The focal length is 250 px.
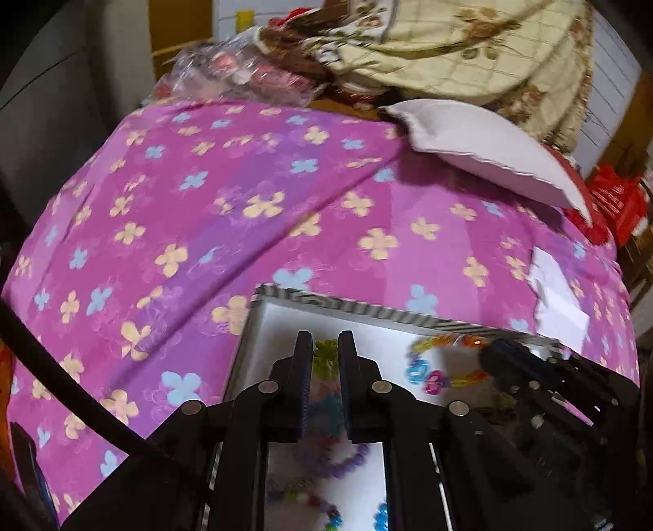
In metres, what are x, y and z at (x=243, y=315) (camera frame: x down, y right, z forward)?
(0.036, -0.073, 0.209)

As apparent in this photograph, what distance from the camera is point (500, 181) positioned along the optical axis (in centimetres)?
31.8

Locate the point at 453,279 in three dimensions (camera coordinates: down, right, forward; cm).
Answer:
(0.6, 14.3, 25.7)

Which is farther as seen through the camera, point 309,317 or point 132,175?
point 132,175

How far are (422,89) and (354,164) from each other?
1.240 ft

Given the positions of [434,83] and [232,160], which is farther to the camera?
[434,83]

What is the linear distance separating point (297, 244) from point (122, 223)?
0.24 metres

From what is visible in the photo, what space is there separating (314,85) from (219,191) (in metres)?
0.45

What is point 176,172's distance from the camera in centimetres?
29.8

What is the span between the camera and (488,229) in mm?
313

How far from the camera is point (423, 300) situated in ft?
0.78

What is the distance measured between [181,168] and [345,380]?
36.8 cm

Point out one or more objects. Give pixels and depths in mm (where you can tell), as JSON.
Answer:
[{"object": "pale pillow", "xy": [482, 151], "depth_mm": 257}, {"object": "purple bead bracelet", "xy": [347, 464]}, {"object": "striped-rim tray", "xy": [367, 313], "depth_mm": 196}, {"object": "heaped cream quilt", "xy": [469, 53]}, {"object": "pink flowered bedspread", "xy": [245, 196], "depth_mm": 283}]

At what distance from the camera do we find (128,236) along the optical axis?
0.772ft

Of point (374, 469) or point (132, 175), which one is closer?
point (374, 469)

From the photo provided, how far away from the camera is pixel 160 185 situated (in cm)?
28.3

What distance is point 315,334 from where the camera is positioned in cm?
20.6

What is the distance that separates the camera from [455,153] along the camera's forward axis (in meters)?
0.25
